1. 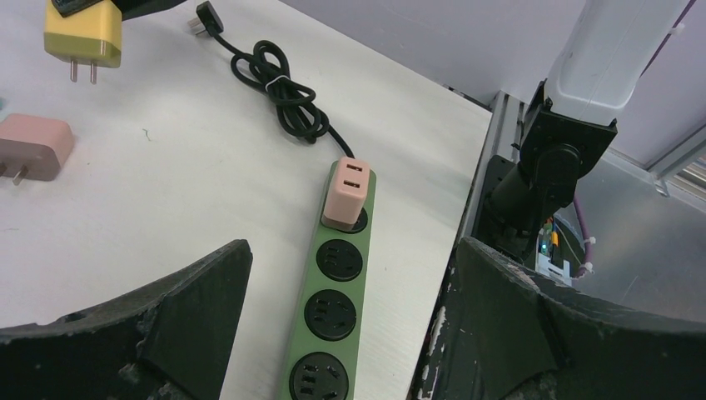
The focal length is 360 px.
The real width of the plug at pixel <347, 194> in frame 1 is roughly 2.8 centimetres.
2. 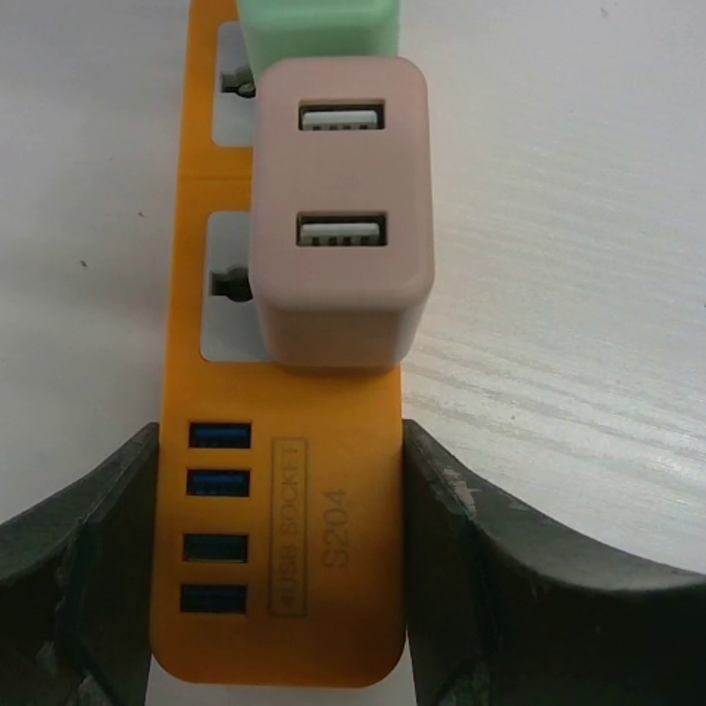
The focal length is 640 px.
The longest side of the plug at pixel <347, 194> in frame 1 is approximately 5.7 centimetres.
